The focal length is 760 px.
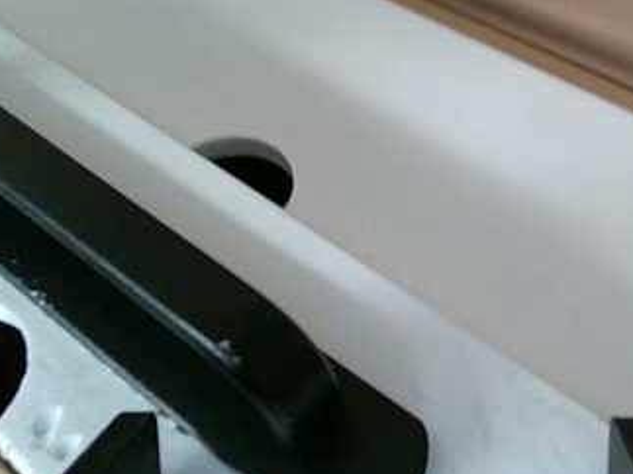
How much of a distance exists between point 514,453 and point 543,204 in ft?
0.26

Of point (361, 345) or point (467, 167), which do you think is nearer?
point (361, 345)

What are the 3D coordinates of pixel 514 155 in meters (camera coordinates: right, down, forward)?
(0.059, -0.024, 0.220)

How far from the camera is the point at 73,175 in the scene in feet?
0.61

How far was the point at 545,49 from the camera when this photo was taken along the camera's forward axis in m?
0.25

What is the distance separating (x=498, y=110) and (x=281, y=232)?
0.275ft

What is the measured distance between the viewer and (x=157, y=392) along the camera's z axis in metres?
0.17

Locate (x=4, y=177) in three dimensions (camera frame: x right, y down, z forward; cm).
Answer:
(-7.1, -1.4, 18.8)

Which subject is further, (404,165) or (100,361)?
(404,165)

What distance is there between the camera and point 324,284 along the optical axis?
18.5 centimetres

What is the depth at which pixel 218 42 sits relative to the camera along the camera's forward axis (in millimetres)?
266

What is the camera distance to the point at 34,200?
18.2cm

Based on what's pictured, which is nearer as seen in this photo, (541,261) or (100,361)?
(100,361)

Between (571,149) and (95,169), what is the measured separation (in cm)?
13.4

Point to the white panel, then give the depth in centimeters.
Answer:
[557, 194], 21.0 centimeters

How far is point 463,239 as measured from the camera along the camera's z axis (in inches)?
8.09

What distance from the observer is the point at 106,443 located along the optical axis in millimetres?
147

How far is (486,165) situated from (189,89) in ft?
0.33
